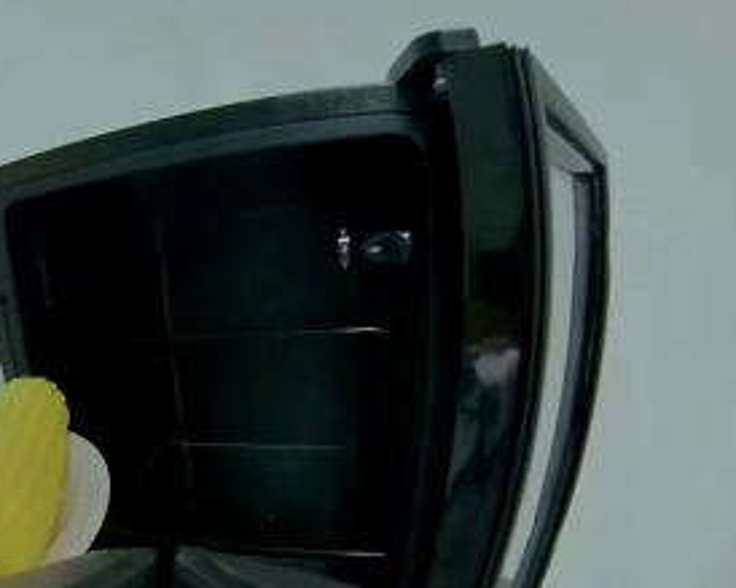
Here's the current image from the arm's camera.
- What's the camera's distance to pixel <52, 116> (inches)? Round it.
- 25in, roughly.
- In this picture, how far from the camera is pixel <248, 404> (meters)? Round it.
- Close to 0.57m.
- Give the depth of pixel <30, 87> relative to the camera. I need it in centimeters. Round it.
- The depth is 58cm.
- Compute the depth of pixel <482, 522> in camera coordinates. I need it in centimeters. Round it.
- Estimated at 26cm.
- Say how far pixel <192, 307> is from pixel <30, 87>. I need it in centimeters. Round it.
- It comes to 59cm.
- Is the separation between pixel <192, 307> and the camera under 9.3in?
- no
